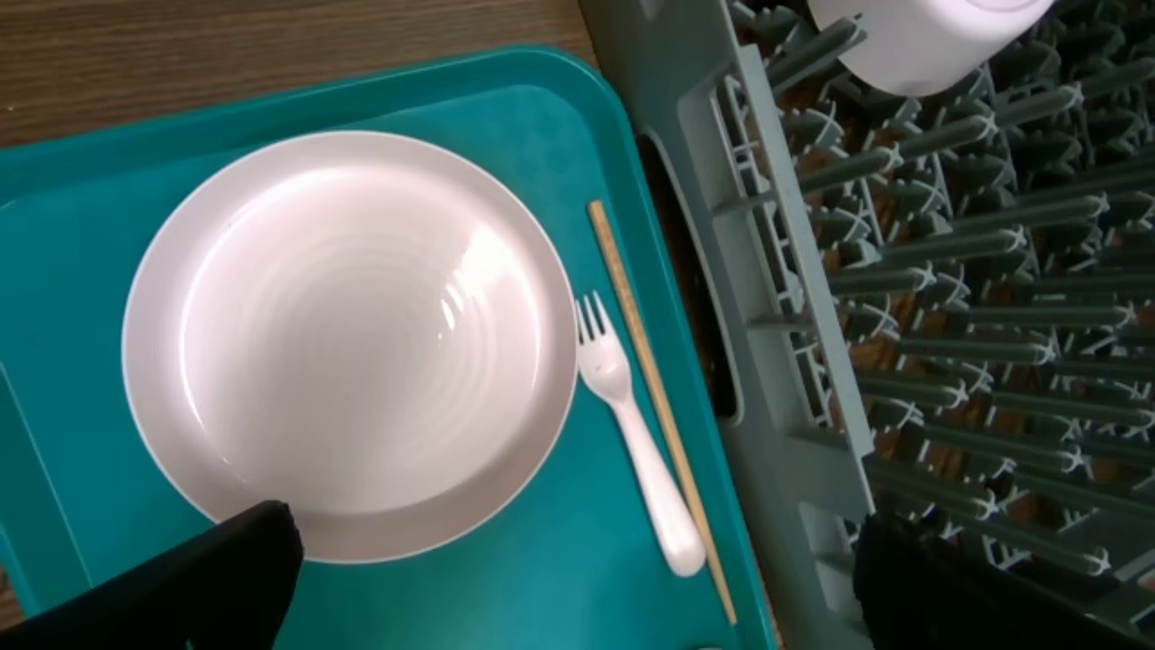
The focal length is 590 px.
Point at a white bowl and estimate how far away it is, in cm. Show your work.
Pixel: (351, 345)
Edge pixels: (123, 346), (574, 346)
Size in pixels = 574 − 123 = 451 px
Physical size ≈ 18.4 cm
Distance = focal length × physical size / size in pixels = 590 × 18.4 / 451 = 24.1 cm
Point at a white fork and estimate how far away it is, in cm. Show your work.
Pixel: (603, 362)
Edge pixels: (576, 300), (689, 574)
Size in pixels = √((689 − 576)² + (574 − 300)²) = 296 px
Physical size ≈ 15.5 cm
Distance = focal length × physical size / size in pixels = 590 × 15.5 / 296 = 30.9 cm
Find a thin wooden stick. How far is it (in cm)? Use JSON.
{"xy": [603, 228], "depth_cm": 29.2}
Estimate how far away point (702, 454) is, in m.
0.30
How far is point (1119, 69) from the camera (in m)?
0.34
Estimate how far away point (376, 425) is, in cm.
26.8
